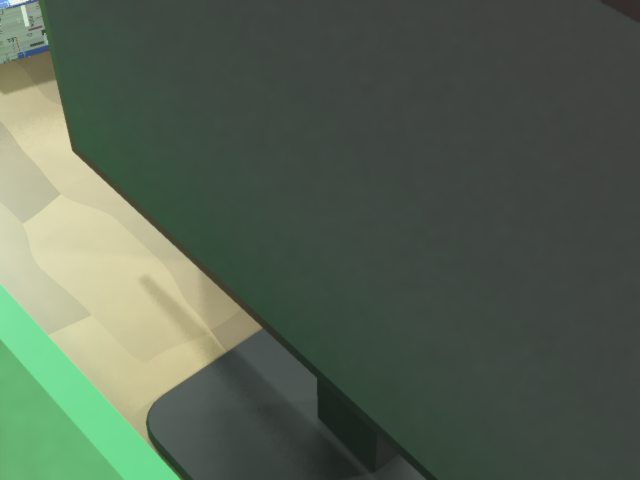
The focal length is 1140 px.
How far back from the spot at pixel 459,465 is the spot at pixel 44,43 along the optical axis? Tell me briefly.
by 421 millimeters
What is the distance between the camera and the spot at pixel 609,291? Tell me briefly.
Its depth is about 431 millimeters.
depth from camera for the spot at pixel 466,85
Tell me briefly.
That's 436 millimeters.
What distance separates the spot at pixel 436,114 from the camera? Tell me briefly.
Its depth is about 460 millimeters.
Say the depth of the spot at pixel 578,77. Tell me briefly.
Somewhere near 387 millimeters.
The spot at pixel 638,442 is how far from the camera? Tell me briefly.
465 millimeters.
